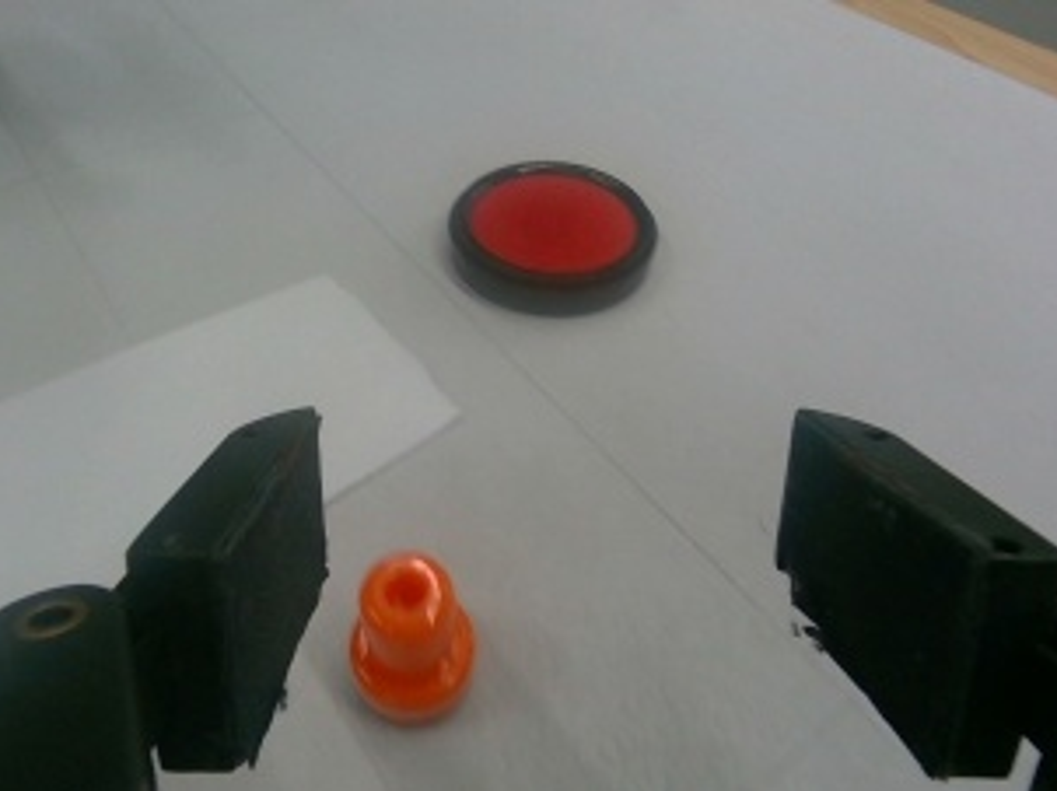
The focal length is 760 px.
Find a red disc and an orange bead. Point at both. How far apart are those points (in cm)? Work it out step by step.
Red disc: pixel (551, 222), depth ~ 25.4 cm
Orange bead: pixel (411, 635), depth ~ 13.8 cm
Offset across the image ~ 11.0 cm
Depth offset = 25.4 - 13.8 = 11.6 cm
Total distance = sqrt(offset across the image**2 + depth offset**2) = sqrt(11.0**2 + 11.6**2) = 16.0 cm
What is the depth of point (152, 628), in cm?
6.9
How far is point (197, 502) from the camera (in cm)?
7.7
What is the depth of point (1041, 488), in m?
0.20
